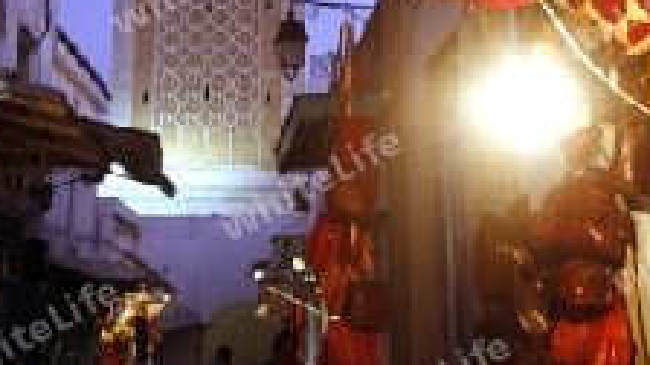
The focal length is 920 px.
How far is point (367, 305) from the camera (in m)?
6.480
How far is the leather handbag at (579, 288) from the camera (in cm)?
381.6
